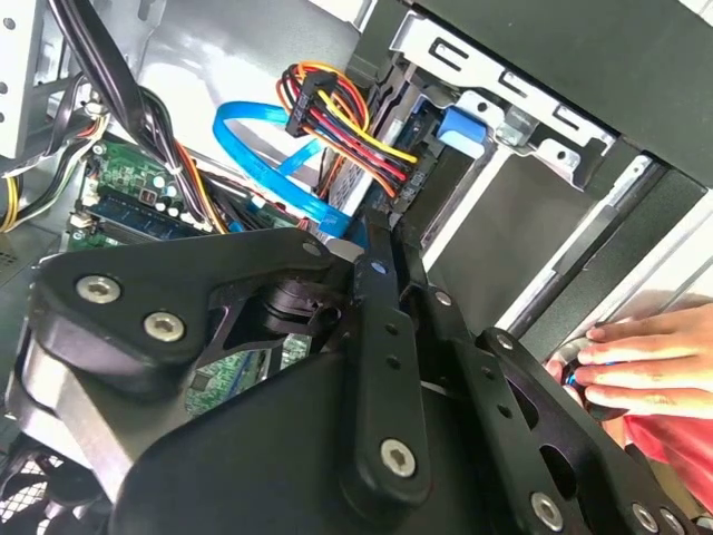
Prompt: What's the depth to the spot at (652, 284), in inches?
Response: About 15.3 in

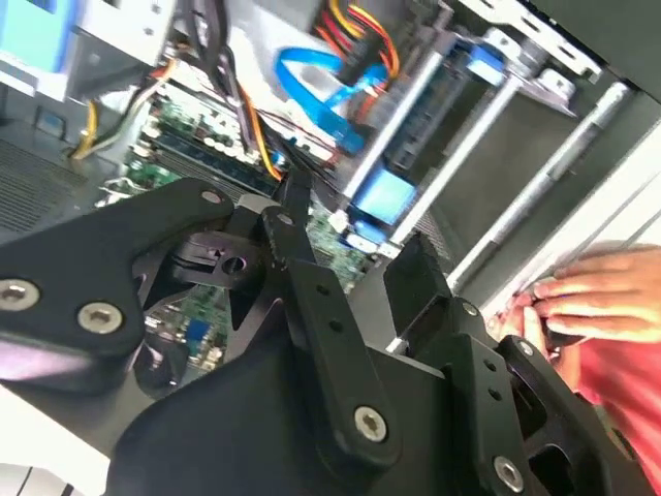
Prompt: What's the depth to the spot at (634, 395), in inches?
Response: About 22.9 in

